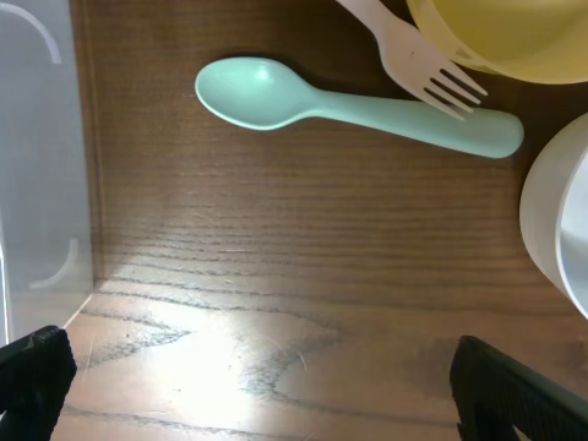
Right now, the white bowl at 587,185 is 20.5 centimeters from the gripper tips.
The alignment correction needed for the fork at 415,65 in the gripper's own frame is 7.6 centimeters right and 5.9 centimeters up.
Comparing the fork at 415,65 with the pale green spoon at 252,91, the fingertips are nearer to the pale green spoon.
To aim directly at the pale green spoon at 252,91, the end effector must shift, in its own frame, up.
